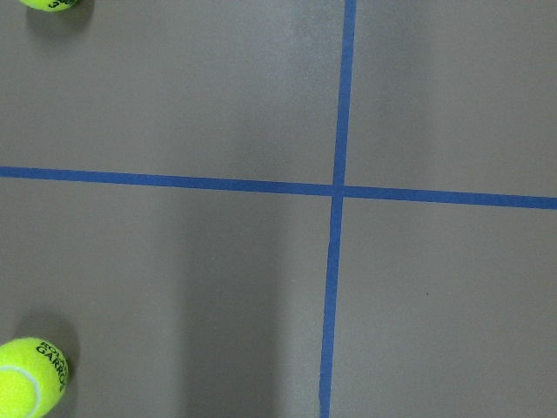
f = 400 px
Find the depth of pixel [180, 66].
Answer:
37.1 cm.
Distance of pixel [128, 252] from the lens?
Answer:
37.0 cm.
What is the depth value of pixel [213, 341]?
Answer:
36.0 cm.
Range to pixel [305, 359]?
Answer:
35.2 cm.
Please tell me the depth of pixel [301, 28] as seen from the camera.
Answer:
36.3 cm.
